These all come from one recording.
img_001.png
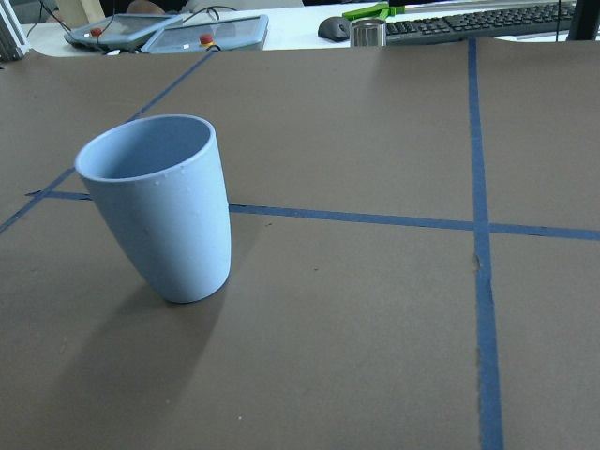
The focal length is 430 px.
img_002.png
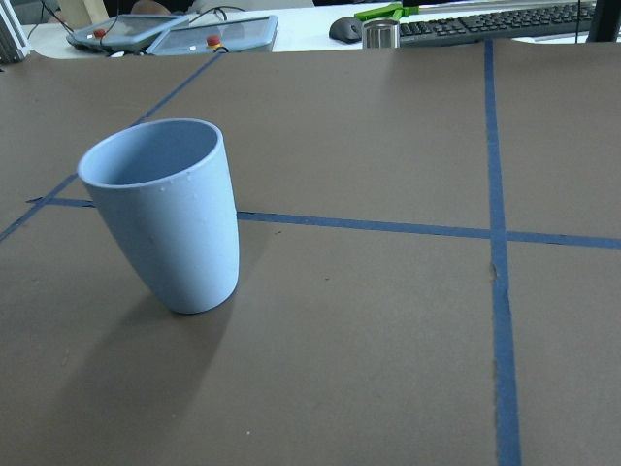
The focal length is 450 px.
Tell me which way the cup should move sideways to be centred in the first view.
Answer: right
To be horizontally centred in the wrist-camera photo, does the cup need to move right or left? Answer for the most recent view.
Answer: right
